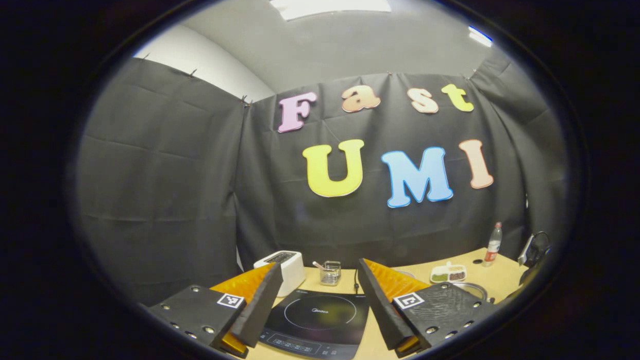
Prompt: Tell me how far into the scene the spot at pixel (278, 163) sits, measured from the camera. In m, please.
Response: 0.996 m

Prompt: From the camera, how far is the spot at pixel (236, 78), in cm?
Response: 155.6 cm

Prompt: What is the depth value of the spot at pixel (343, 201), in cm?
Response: 84.4 cm

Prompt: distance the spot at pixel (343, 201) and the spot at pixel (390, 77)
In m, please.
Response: 1.087 m

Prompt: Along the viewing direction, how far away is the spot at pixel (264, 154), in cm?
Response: 104.2 cm

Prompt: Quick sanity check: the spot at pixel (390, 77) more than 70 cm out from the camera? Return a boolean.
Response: true

